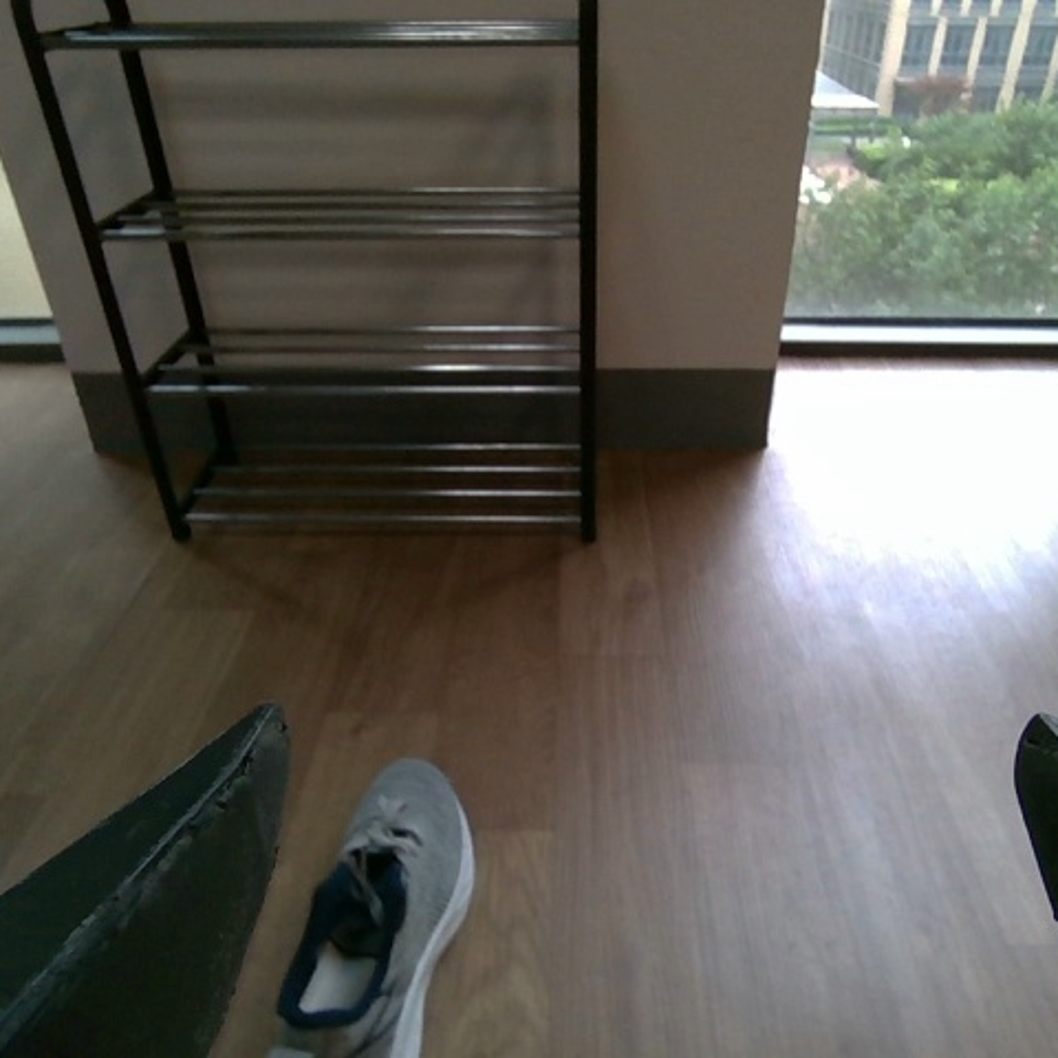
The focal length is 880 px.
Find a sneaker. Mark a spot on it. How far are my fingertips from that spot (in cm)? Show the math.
Where the fingertips would meet: at (651, 736), depth ~ 10.0 cm
Sneaker: at (393, 902), depth ~ 62.3 cm
Forward = object depth - fingertip depth = 62.3 - 10.0 = 52.3 cm
Right of the fingertips ~ -14.3 cm
Down from the fingertips ~ 23.7 cm
Total distance = sqrt(forward**2 + right**2 + down**2) = sqrt(52.3**2 + (-14.3)**2 + 23.7**2) = 59.2 cm
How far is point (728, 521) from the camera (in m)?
1.085
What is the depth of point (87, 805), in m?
0.706
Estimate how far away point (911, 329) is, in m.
1.556
